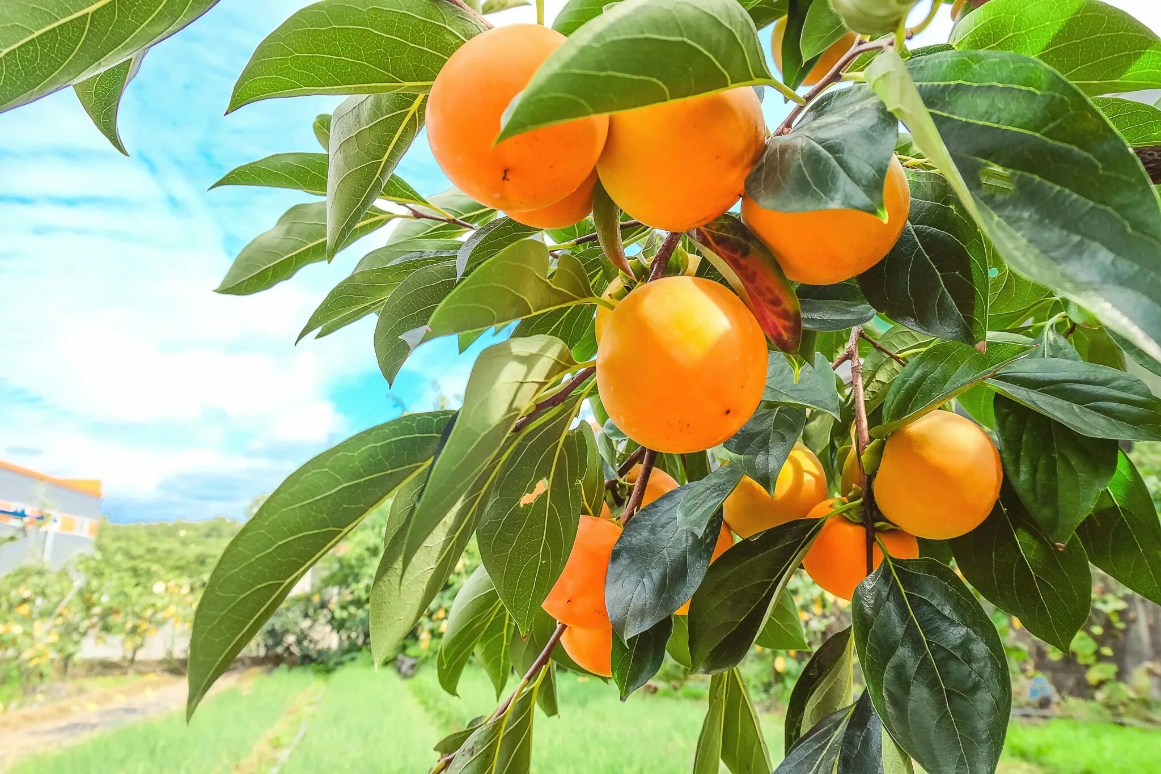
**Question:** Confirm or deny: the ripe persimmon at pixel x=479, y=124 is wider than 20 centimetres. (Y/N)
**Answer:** N

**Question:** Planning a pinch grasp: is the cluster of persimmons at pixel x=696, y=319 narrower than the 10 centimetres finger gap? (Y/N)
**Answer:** N

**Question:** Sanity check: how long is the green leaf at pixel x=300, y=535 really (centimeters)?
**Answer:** 16 centimetres

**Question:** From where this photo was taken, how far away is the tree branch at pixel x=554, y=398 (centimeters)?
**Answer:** 38 centimetres

